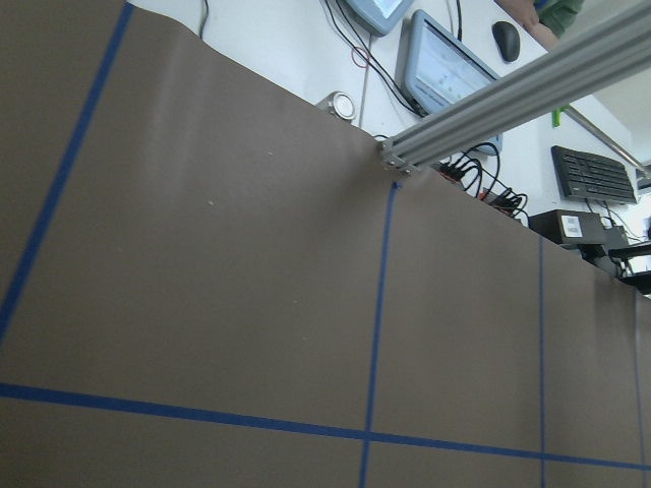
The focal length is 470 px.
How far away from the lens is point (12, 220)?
15.41 inches

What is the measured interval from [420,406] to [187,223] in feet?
1.263

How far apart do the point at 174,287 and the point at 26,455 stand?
178mm

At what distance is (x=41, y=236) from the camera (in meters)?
0.402

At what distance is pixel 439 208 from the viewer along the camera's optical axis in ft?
2.422

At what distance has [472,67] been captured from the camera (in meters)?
1.033

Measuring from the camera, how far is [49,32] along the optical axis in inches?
17.31

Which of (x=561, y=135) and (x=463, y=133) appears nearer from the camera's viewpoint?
(x=463, y=133)

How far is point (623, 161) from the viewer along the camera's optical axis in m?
1.540

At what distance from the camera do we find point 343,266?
59.6cm

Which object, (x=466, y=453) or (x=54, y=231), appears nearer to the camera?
(x=54, y=231)

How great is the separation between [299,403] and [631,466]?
2.729 feet

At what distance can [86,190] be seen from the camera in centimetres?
43.2

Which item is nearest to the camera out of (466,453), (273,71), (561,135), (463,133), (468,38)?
(463,133)

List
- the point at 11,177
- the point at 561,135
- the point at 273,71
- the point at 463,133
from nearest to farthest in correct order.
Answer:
the point at 11,177 → the point at 463,133 → the point at 273,71 → the point at 561,135

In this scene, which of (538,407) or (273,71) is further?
(538,407)

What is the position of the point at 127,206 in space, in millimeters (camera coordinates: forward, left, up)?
(450, 189, 37)

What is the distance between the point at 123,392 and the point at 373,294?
1.054 ft

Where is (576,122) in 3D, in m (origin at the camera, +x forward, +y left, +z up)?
(1.363, -0.725, 0.357)

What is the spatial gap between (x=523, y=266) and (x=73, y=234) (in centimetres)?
72.5

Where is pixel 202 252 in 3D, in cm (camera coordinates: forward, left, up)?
(48.6, 12.6, -0.7)

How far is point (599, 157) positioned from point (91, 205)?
141.5 cm

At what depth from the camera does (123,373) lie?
1.372ft
